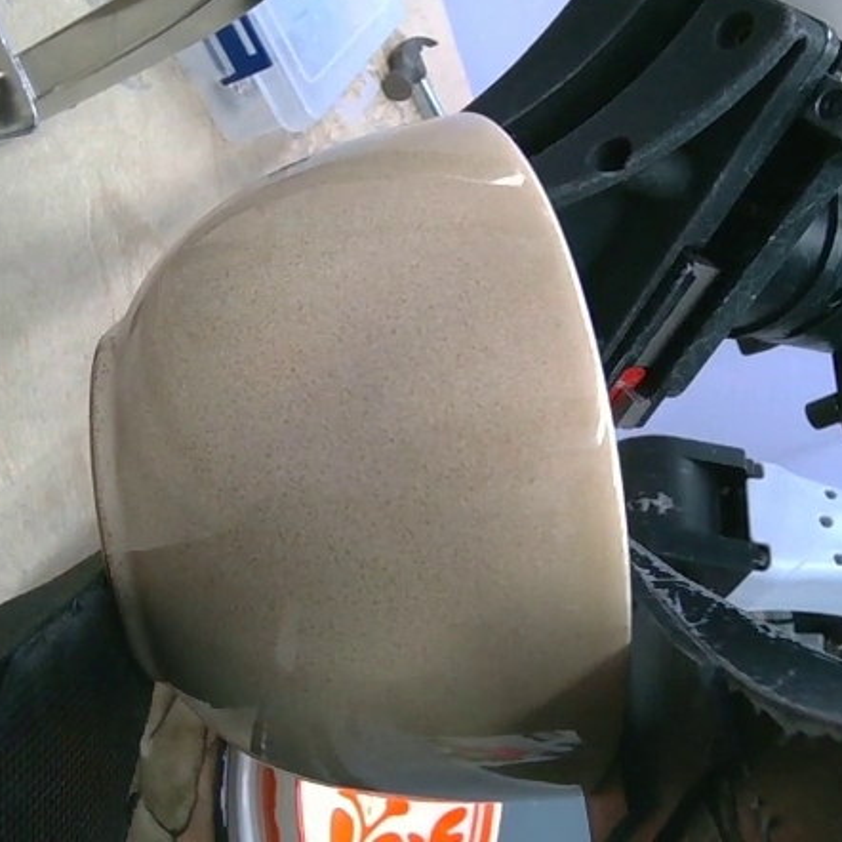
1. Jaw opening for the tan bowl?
2.5 inches.
